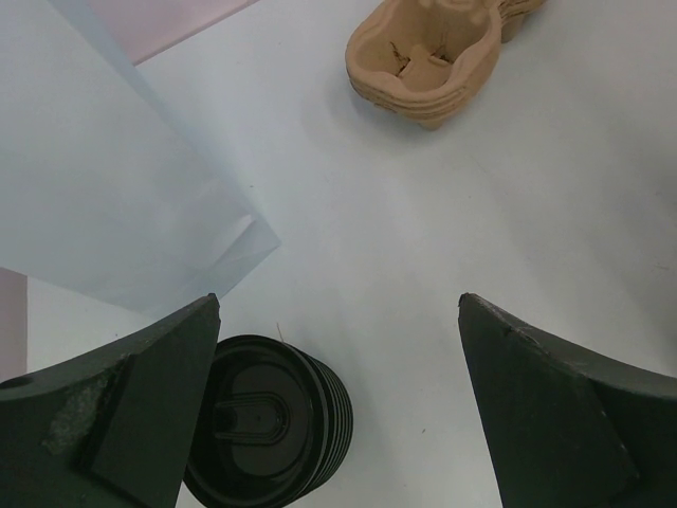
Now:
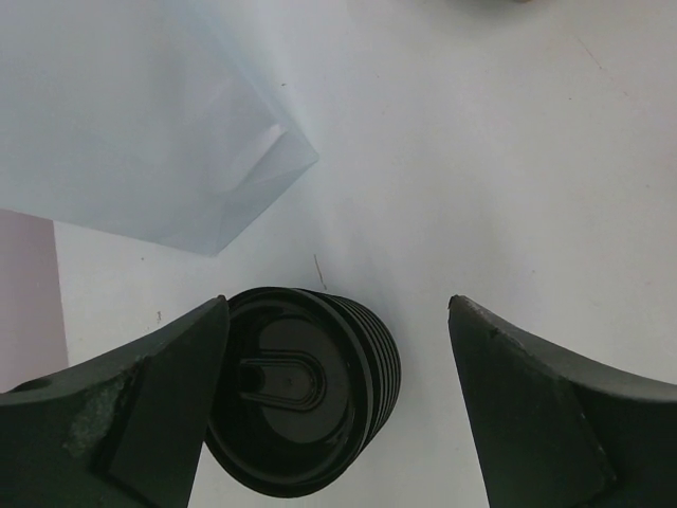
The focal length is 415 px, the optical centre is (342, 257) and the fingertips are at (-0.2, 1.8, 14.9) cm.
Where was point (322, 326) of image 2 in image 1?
[288, 369]
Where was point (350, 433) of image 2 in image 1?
[306, 463]
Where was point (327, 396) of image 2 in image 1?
[290, 430]
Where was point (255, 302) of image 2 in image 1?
[232, 348]
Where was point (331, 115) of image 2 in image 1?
[291, 210]
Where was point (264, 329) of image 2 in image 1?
[237, 376]
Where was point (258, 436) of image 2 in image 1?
[227, 472]
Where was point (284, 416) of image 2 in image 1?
[250, 451]
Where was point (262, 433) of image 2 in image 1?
[231, 470]
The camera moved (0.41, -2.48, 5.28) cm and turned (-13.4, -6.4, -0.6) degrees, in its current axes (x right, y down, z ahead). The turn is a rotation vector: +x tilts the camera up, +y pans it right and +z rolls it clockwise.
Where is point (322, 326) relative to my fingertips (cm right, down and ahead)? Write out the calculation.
Match in image 1: (288, 369)
Lens distortion: small
Corrected for the turn = (288, 369) rotated by (13.4, 6.4, 0.6) degrees = (335, 268)
Parallax in y = 268 - 326 = -58 px
Pixels from centre = 268 - 257 = 11 px
Depth = (focal length × move down - pixels from centre × move ahead) / parallax = (415 × (-2.48) - 11 × 5.28) / (-58) = (-1029.2 - 58.08) / (-58) = -1087.28 / (-58) = 18.7 cm
Right of the camera = (x - centre x) × depth / focal length = (322 - 342) × 18.7 / 415 = -0.9 cm
Down from the camera = (y - centre y) × depth / focal length = (326 - 257) × 18.7 / 415 = 3.1 cm
Offset = (right, down, depth) - fingertips = (-0.9, 3.1, 18.7) - (-0.2, 1.8, 14.9) = (-0.7, 1.3, 3.8) cm
If I closed now, would that point be between the fingertips? no
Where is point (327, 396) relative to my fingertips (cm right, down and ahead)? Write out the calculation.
Match in image 1: (290, 430)
Lens distortion: small
Corrected for the turn = (290, 430) rotated by (13.4, 6.4, 0.6) degrees = (337, 323)
Parallax in y = 323 - 396 = -73 px
Pixels from centre = 323 - 257 = 66 px
Depth = (focal length × move down - pixels from centre × move ahead) / parallax = (415 × (-2.48) - 66 × 5.28) / (-73) = (-1029.2 - 348.48) / (-73) = -1377.68 / (-73) = 18.9 cm
Right of the camera = (x - centre x) × depth / focal length = (327 - 342) × 18.9 / 415 = -0.7 cm
Down from the camera = (y - centre y) × depth / focal length = (396 - 257) × 18.9 / 415 = 6.3 cm
Offset = (right, down, depth) - fingertips = (-0.7, 6.3, 18.9) - (-0.2, 1.8, 14.9) = (-0.5, 4.5, 4.0) cm
If I closed now, would that point be between the fingertips? no
